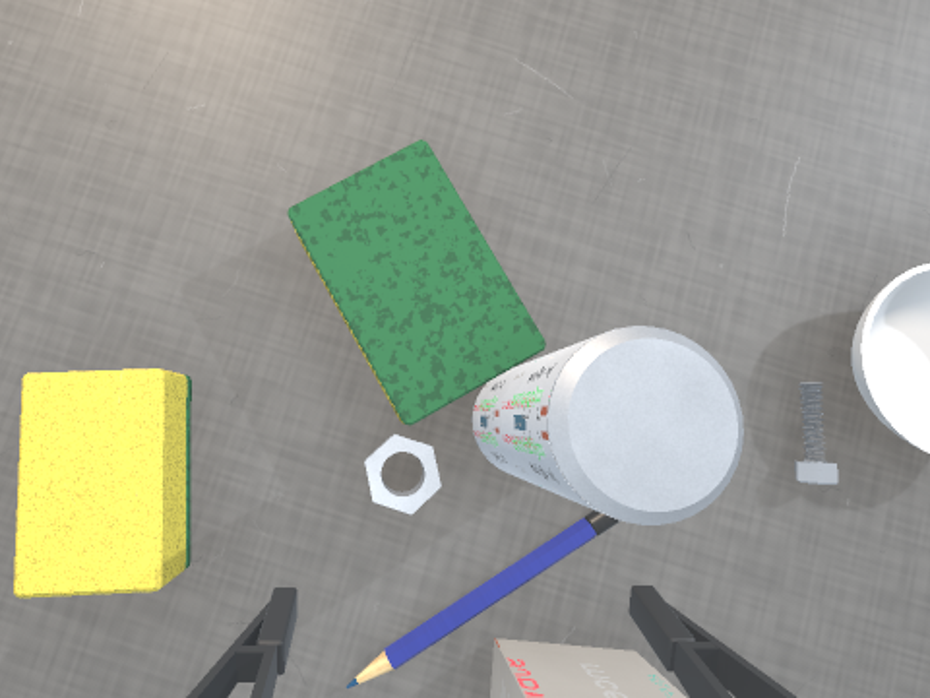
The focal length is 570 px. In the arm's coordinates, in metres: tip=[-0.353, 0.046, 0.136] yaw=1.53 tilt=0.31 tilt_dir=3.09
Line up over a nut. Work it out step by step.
Nut: pixel (403, 499)
Spot straight below the gripper: (424, 514)
Gap right in the image ≈ -0.010 m
Gap up in the image ≈ 0.010 m
Image right, in the arm's axes = (cos(yaw), sin(yaw)) = (cos(1.53), sin(1.53)) = (0.041, 0.999)
Image up, in the arm's axes = (-sin(yaw), cos(yaw)) = (-0.999, 0.041)
Move = gap right · image right + gap up · image up = -0.010 · (0.041, 0.999) + 0.010 · (-0.999, 0.041) = (-0.010, -0.010) m
Goal = tip + move = (-0.353, 0.046) + (-0.010, -0.010) = (-0.363, 0.036) m
Length of the move = √((-0.010)² + (-0.010)²) = 0.014 m
Lined up already (within 0.02 m)? 0.014 < 0.02, so yes
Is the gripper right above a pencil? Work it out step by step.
Pencil: pixel (487, 596)
Spot straight below the gripper: (424, 514)
Gap right in the image ≈ 0.028 m
Gap up in the image ≈ -0.035 m
Image right, in the arm's axes = (cos(yaw), sin(yaw)) = (cos(1.53), sin(1.53)) = (0.041, 0.999)
Image up, in the arm's axes = (-sin(yaw), cos(yaw)) = (-0.999, 0.041)
Move = gap right · image right + gap up · image up = 0.028 · (0.041, 0.999) + (-0.035) · (-0.999, 0.041) = (0.036, 0.027) m
Goal = tip + move = (-0.353, 0.046) + (0.036, 0.027) = (-0.317, 0.073) m
Length of the move = √(0.036² + 0.027²) = 0.045 m
Lined up (within 0.02 m)? 0.045 ≥ 0.02, so no
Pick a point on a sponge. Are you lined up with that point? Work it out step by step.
Sponge: pixel (415, 282)
Spot straight below the gripper: (424, 514)
Gap right in the image ≈ -0.006 m
Gap up in the image ≈ 0.106 m
Image right, in the arm's axes = (cos(yaw), sin(yaw)) = (cos(1.53), sin(1.53)) = (0.041, 0.999)
Image up, in the arm's axes = (-sin(yaw), cos(yaw)) = (-0.999, 0.041)
Move = gap right · image right + gap up · image up = -0.006 · (0.041, 0.999) + 0.106 · (-0.999, 0.041) = (-0.106, -0.002) m
Goal = tip + move = (-0.353, 0.046) + (-0.106, -0.002) = (-0.459, 0.044) m
Length of the move = √((-0.106)² + (-0.002)²) = 0.106 m
Lined up (within 0.02 m)? 0.106 ≥ 0.02, so no
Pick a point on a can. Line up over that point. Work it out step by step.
Can: pixel (617, 425)
Spot straight below the gripper: (424, 514)
Gap right in the image ≈ 0.040 m
Gap up in the image ≈ 0.045 m
Image right, in the arm's axes = (cos(yaw), sin(yaw)) = (cos(1.53), sin(1.53)) = (0.041, 0.999)
Image up, in the arm's axes = (-sin(yaw), cos(yaw)) = (-0.999, 0.041)
Move = gap right · image right + gap up · image up = 0.040 · (0.041, 0.999) + 0.045 · (-0.999, 0.041) = (-0.043, 0.042) m
Goal = tip + move = (-0.353, 0.046) + (-0.043, 0.042) = (-0.396, 0.088) m
Length of the move = √((-0.043)² + 0.042²) = 0.060 m
Lined up already (within 0.02 m)? 0.060 ≥ 0.02, so no
